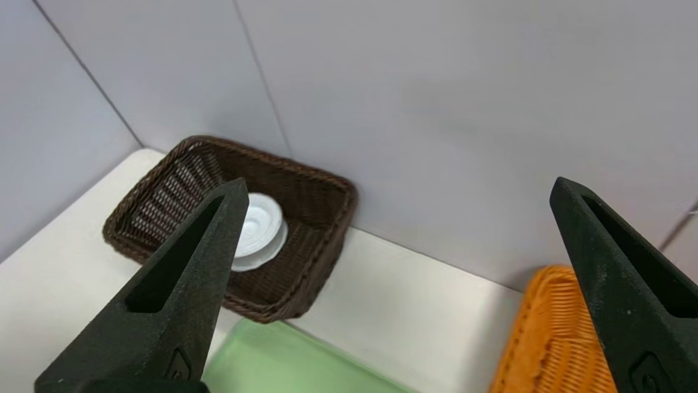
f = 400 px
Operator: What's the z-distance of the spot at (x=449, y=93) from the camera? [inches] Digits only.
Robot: 12.9
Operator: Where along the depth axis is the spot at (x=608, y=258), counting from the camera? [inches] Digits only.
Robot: 3.4
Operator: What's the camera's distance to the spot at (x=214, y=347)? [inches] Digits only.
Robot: 19.4
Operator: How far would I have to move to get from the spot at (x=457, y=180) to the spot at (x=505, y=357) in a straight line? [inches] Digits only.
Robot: 6.7
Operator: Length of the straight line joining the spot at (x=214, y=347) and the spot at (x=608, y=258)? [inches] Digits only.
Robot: 19.5
